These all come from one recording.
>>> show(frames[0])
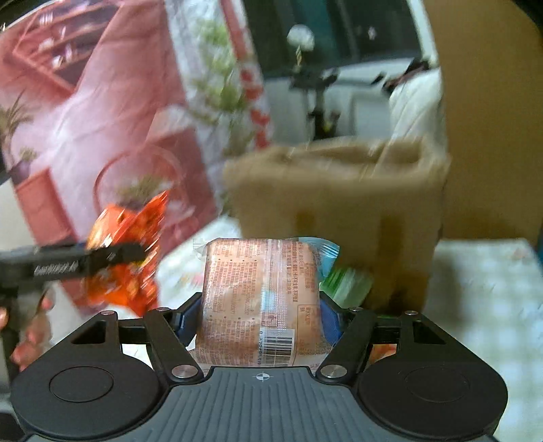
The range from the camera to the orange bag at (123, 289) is 20 cm.
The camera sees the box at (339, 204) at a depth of 29 cm.
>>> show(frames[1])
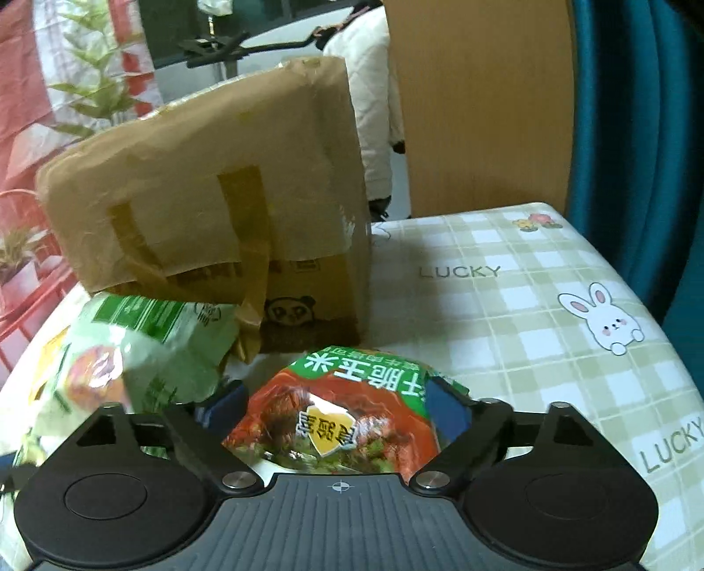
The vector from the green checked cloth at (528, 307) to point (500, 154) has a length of 35 cm.
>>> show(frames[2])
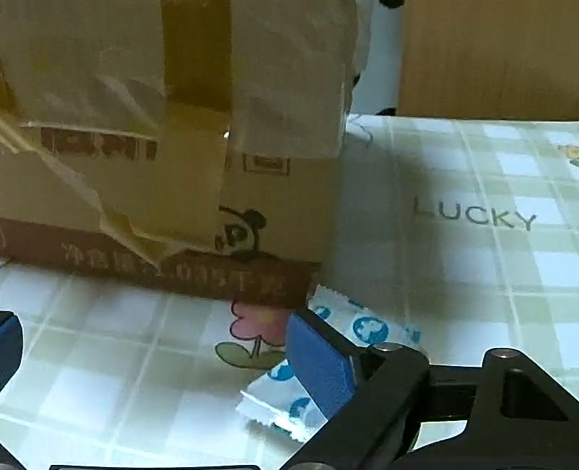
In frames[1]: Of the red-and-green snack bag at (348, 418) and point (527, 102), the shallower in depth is the red-and-green snack bag at (348, 418).
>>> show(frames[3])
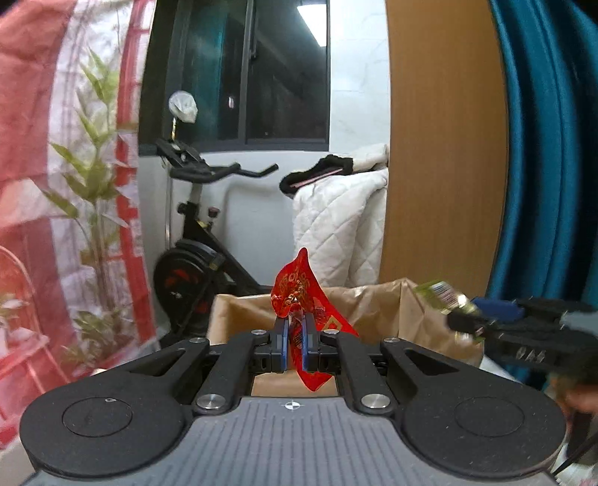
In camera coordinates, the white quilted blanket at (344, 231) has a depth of 83 cm.
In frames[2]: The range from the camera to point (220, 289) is 30 cm.
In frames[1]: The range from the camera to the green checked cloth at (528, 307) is 28 cm.
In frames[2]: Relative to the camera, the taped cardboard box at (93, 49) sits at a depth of 21 cm.
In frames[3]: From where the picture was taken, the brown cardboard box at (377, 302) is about 43 cm away.
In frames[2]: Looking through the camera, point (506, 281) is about 31 cm away.
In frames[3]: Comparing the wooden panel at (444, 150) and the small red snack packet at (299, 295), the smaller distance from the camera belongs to the small red snack packet.
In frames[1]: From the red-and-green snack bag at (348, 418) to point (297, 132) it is 15 cm.
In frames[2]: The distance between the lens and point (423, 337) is 28 cm.
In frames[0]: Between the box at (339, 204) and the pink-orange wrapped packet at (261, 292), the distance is 20 cm.
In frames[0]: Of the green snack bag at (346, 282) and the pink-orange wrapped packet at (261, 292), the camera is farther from the green snack bag.
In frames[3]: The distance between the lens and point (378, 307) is 43 cm.
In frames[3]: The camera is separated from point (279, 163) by 131 cm.
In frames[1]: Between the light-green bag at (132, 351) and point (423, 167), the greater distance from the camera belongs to point (423, 167).
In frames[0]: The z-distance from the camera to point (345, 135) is 149 cm.
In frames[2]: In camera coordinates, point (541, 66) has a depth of 56 cm.
